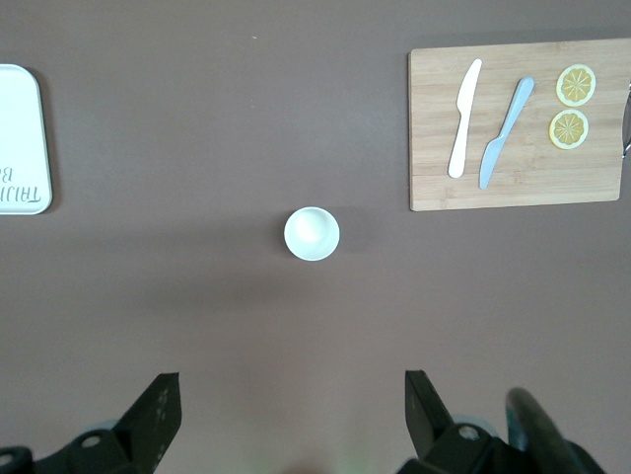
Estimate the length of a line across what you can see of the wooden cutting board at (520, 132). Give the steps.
True span ≈ 23.9 cm
Edge pixels: (516, 45), (524, 204)
Span in pixels = sqrt((524 - 516)^2 + (204 - 45)^2) = 159 px
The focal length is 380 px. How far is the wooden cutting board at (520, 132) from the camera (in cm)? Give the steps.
Depth = focal length * true span / span in pixels = 380 * 23.9 / 159 = 57.1 cm
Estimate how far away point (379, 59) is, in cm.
57.0
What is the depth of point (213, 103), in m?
0.58
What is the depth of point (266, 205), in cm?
60.8
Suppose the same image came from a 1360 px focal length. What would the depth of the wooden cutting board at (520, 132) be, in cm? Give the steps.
Depth = focal length * true span / span in pixels = 1360 * 23.9 / 159 = 204.4 cm
